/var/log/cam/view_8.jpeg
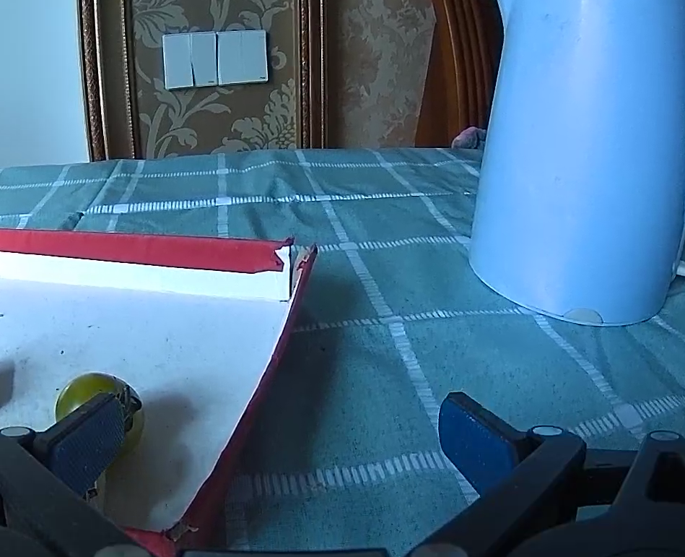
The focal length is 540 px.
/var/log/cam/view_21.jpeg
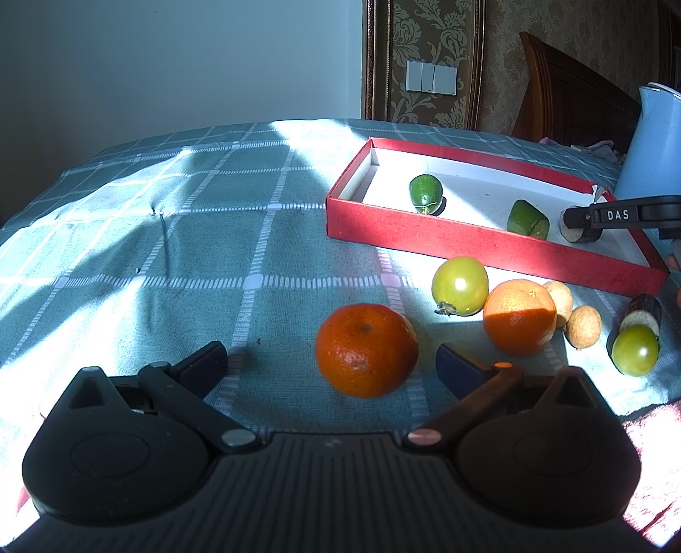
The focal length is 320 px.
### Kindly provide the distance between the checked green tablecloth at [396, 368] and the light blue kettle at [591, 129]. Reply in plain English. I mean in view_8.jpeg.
Straight-line distance, the checked green tablecloth at [396, 368] to the light blue kettle at [591, 129]: 17.0 centimetres.

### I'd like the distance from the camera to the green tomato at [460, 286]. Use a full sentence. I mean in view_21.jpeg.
The camera is separated from the green tomato at [460, 286] by 16.4 centimetres.

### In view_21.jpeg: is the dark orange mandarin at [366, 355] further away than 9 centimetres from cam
Yes

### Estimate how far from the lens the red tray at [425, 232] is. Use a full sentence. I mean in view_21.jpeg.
The distance from the camera to the red tray at [425, 232] is 21.3 centimetres.

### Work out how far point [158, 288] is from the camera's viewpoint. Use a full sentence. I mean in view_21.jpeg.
The camera is separated from point [158, 288] by 19.7 centimetres.

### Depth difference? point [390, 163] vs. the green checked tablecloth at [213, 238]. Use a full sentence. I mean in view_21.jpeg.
Measured from the camera, point [390, 163] sits behind the green checked tablecloth at [213, 238] by 12.4 centimetres.

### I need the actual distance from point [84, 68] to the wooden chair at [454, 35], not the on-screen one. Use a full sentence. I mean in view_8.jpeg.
A string stretched from point [84, 68] to the wooden chair at [454, 35] would measure 65.6 centimetres.

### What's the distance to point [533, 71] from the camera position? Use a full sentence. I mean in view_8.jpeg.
The estimated depth of point [533, 71] from the camera is 28.6 centimetres.

